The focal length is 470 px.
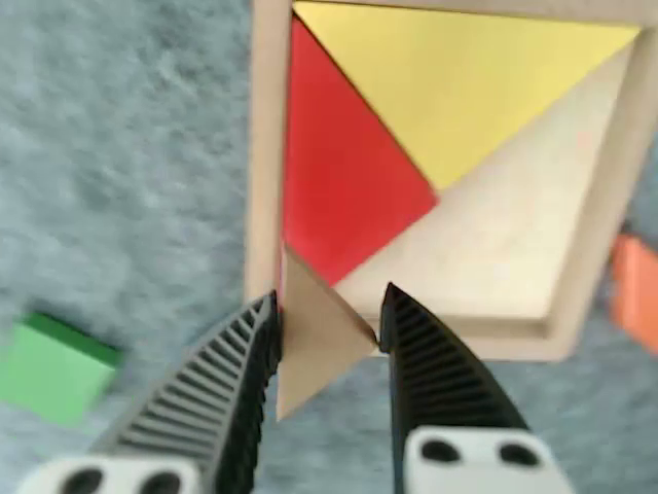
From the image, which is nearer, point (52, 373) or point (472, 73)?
point (472, 73)

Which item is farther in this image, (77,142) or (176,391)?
(77,142)

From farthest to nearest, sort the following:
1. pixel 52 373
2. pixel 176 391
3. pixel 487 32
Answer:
pixel 52 373, pixel 487 32, pixel 176 391

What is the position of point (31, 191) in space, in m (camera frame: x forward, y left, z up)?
(0.157, 0.096, 0.017)

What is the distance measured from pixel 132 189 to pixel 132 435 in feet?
0.311

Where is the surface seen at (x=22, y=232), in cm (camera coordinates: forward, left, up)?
(16.5, 10.4, 0.4)

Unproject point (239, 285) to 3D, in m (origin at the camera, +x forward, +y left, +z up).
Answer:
(0.173, 0.030, -0.016)

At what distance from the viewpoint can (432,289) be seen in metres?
0.172

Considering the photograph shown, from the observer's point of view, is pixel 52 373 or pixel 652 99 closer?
pixel 652 99

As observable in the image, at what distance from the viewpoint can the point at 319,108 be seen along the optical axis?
0.137 m

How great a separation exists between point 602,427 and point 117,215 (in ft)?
0.711

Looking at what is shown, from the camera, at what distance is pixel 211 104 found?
0.462 feet

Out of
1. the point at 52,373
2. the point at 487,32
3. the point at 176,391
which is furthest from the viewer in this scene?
the point at 52,373

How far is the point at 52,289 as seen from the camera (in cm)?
17.7

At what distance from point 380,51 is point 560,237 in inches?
3.47

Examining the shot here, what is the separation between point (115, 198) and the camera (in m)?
0.157

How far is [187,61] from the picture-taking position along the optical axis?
0.444ft

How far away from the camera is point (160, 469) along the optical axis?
0.232 ft

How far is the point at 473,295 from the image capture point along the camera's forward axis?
0.173m

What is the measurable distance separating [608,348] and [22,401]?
0.235m

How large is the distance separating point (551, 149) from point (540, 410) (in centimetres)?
11.6

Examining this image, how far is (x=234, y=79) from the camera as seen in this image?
0.452 ft

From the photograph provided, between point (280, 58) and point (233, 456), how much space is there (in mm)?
100
